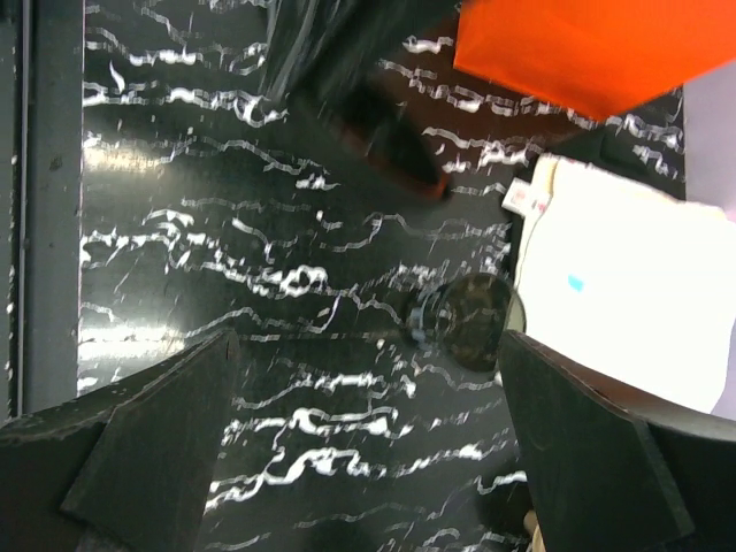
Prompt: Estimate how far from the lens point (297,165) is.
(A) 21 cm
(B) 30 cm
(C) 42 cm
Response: C

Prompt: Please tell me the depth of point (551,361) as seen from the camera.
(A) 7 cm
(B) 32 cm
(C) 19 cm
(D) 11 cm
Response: D

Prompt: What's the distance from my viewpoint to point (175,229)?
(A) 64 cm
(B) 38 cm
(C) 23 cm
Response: B

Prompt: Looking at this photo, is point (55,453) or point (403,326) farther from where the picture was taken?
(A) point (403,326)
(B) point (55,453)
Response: A

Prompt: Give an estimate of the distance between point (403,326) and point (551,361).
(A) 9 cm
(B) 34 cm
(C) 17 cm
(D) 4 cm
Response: B

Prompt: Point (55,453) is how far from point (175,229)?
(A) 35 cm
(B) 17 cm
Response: A

